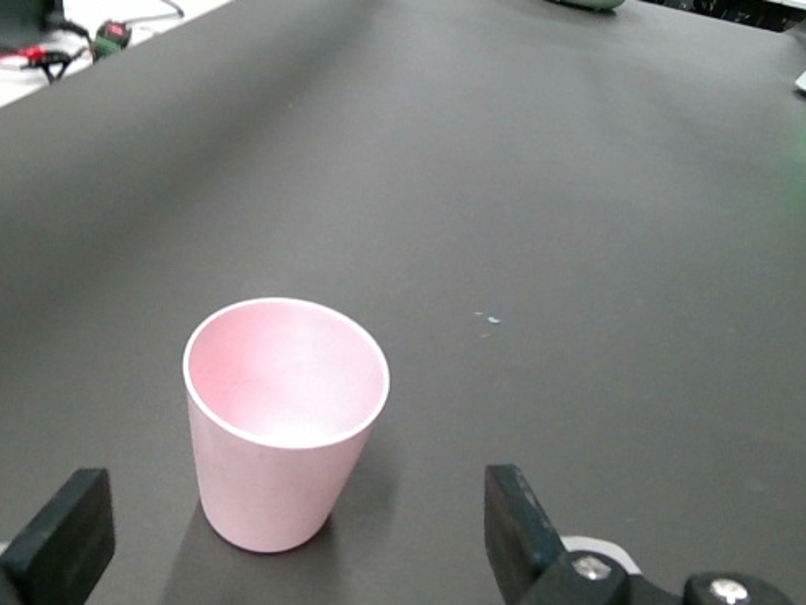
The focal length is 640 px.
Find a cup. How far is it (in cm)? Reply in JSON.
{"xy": [283, 419], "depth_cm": 29.5}
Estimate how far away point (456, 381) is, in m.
0.366
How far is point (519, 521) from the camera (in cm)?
12.4
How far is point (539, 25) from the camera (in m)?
1.192
